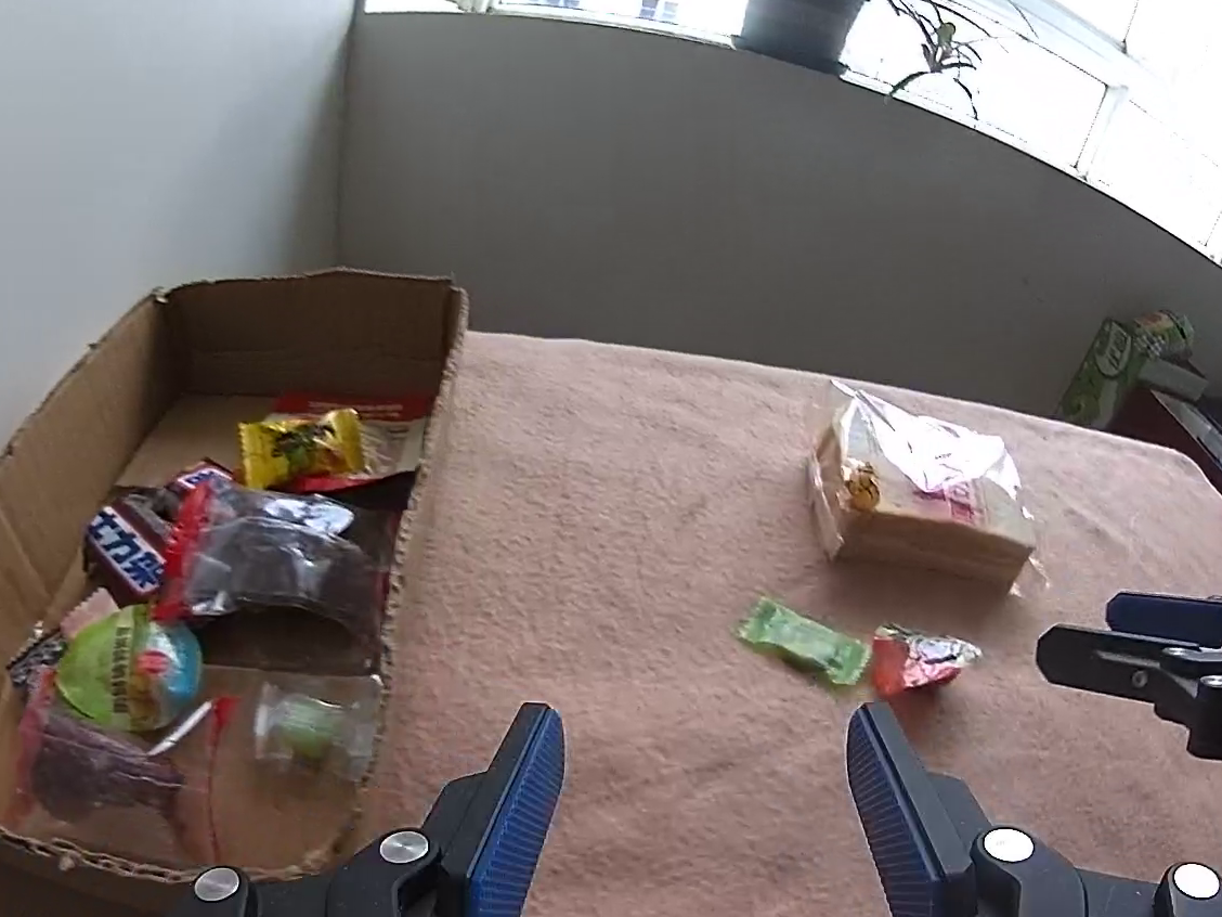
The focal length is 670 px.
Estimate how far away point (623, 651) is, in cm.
22.9
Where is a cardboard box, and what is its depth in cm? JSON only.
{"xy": [197, 360], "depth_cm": 25.4}
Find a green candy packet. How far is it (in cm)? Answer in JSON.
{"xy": [775, 629], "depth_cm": 25.1}
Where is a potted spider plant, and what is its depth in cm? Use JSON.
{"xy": [805, 8], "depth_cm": 56.7}
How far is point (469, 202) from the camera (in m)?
0.668
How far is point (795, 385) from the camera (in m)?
0.402
